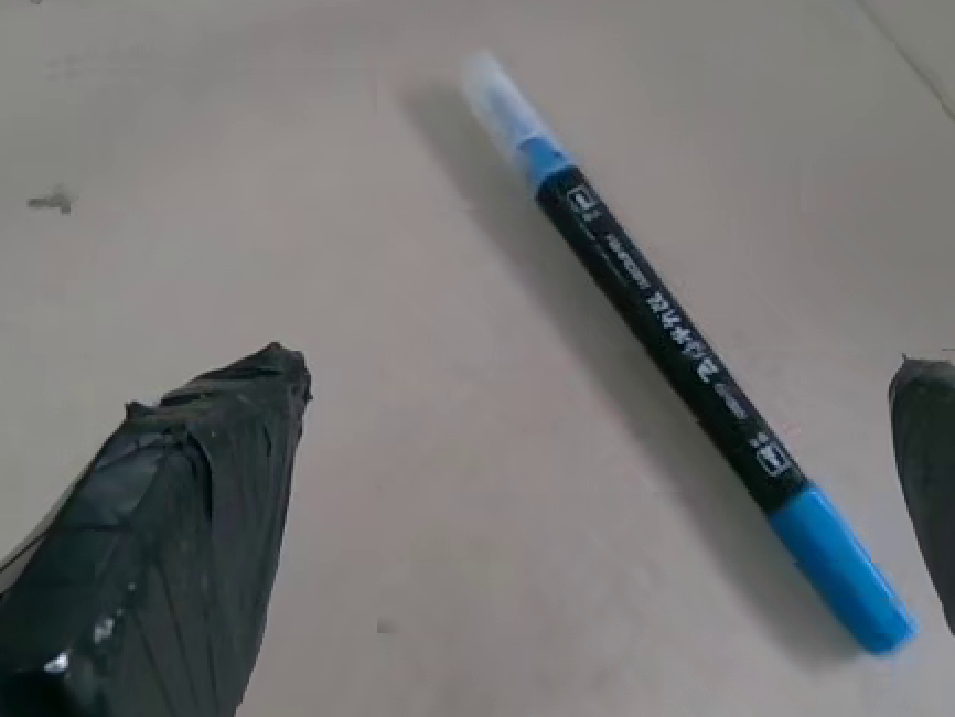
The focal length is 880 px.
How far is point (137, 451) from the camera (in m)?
0.071
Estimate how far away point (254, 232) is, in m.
0.169
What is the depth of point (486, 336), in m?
0.169
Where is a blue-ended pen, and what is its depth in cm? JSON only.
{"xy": [806, 519], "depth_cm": 15.6}
